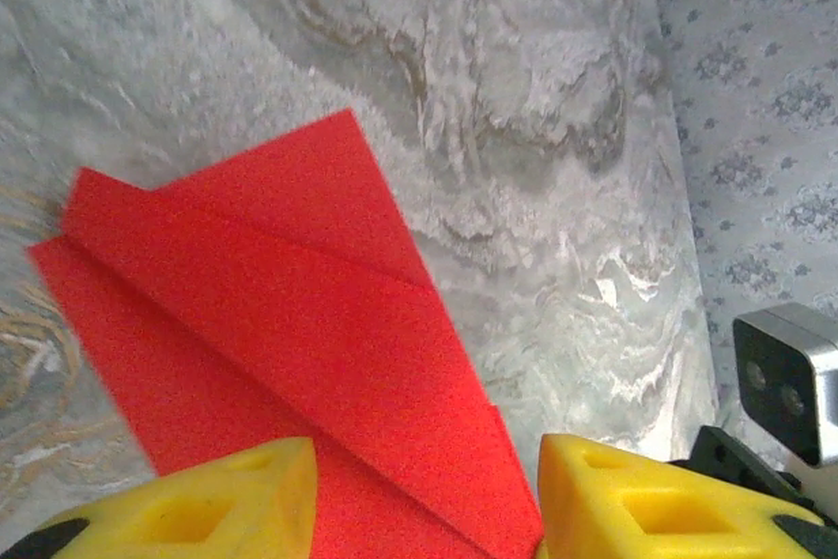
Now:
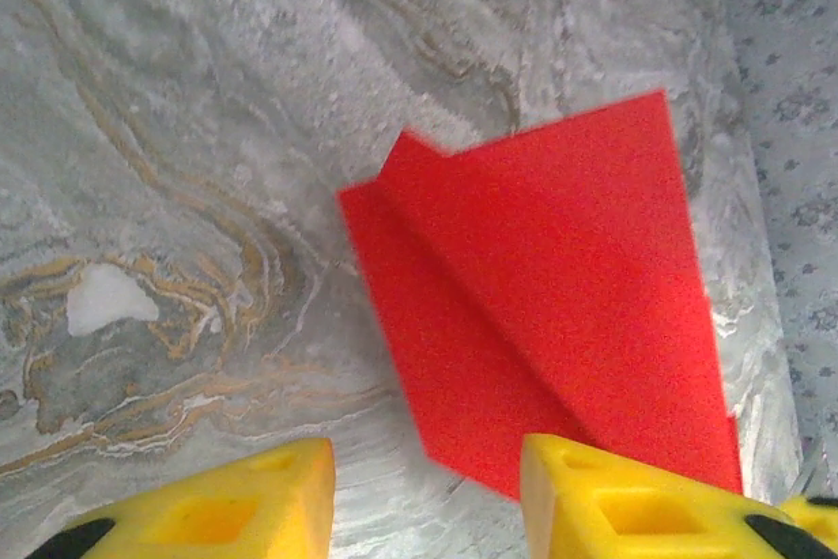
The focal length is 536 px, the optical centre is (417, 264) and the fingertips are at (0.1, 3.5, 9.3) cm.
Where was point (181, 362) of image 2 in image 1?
[7, 412]
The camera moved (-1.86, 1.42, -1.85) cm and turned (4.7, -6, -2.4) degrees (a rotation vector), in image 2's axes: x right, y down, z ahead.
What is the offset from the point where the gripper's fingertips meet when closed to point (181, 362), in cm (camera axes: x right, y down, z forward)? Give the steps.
In image 1: (7, 412)
Lens distortion: small
Without the rotation = (7, 412) rotated by (-4.7, 6, 2.4) degrees = (75, 433)
Disparity in x = 75 - 181 = -106 px
Pixels from centre = 75 - 417 = -342 px
Depth = (focal length * move right - pixels from centre * move ahead) / disparity = (536 * (-1.86) - (-342) * (-1.85)) / (-106) = (-996.96 - 632.7) / (-106) = -1629.66 / (-106) = 15.4 cm
Right of the camera = (x - centre x) * depth / focal length = (181 - 417) * 15.4 / 536 = -6.8 cm
Down from the camera = (y - centre y) * depth / focal length = (362 - 264) * 15.4 / 536 = 2.8 cm
Offset = (right, down, depth) - fingertips = (-6.8, 2.8, 15.4) - (0.1, 3.5, 9.3) = (-6.9, -0.7, 6.1) cm
Would the fingertips close on that exact spot? no
